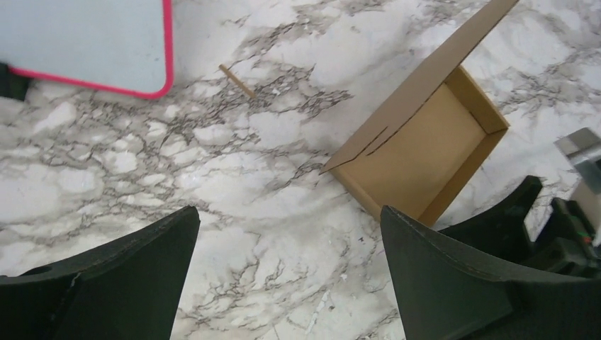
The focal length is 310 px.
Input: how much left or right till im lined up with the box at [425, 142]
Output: 6.4 inches to the right.
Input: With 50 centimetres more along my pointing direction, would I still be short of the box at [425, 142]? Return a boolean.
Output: False
